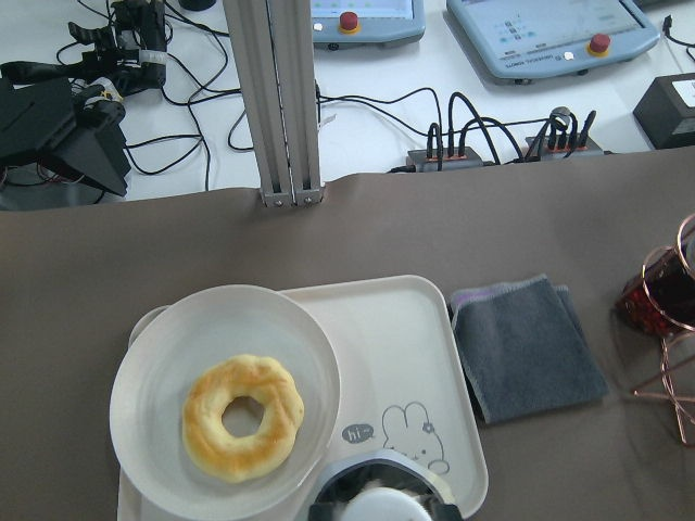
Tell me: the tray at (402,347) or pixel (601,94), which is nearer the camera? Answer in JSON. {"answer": "tray at (402,347)"}
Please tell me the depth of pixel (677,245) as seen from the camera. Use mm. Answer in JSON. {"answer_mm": 421}
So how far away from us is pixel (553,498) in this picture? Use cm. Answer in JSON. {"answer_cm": 42.7}
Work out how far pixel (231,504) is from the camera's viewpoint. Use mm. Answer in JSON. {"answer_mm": 412}
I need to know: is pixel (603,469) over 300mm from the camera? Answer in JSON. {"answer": true}
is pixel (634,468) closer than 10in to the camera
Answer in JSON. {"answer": false}
